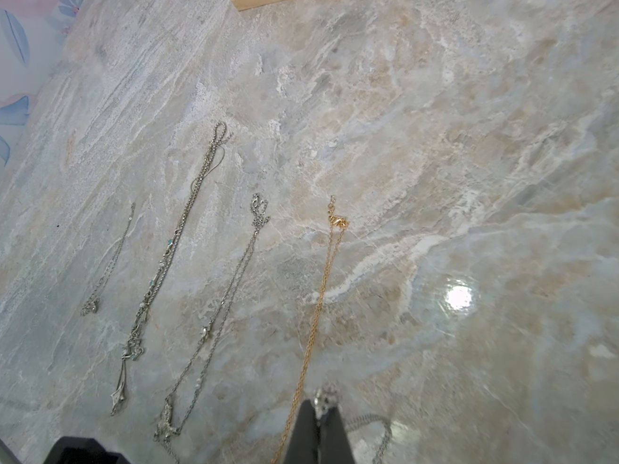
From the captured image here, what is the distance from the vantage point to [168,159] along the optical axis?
0.334m

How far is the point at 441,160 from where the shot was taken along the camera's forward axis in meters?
0.194

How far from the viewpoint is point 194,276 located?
0.869 ft

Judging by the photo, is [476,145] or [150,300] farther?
[150,300]

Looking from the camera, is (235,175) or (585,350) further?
(235,175)

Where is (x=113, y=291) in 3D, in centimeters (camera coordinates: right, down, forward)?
(-18.5, 5.3, 30.9)

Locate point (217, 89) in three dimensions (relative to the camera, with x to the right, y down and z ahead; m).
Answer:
(-0.093, -0.135, 0.330)

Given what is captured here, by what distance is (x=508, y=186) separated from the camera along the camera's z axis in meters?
0.170

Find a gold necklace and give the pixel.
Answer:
(321, 297)

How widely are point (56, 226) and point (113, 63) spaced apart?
0.233m

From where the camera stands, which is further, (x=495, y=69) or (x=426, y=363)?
(x=495, y=69)

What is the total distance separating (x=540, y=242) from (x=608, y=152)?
53 mm

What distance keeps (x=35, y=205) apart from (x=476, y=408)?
558 millimetres

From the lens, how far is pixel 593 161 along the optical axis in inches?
6.08

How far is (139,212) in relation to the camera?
329mm

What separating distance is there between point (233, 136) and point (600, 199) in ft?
0.874

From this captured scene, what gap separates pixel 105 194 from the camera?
1.223ft

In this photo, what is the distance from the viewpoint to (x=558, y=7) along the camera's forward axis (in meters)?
0.187
